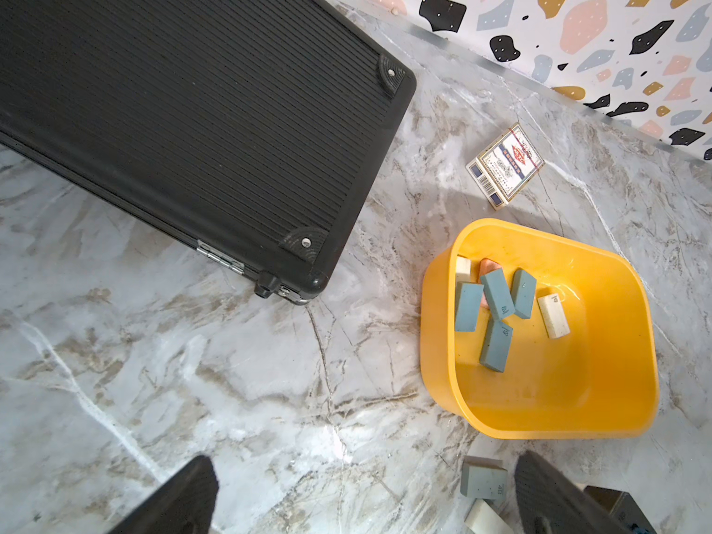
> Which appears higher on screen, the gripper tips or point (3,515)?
In the photo, the gripper tips appear higher than point (3,515).
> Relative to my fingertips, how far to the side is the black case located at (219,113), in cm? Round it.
9 cm to the left, more or less.
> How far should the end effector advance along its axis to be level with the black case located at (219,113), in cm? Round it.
Roughly 17 cm ahead of the tips.
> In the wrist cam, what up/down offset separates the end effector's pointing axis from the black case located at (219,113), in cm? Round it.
A correction of 9 cm up.
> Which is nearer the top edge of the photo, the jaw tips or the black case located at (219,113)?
The black case located at (219,113) is closer to the top edge than the jaw tips.
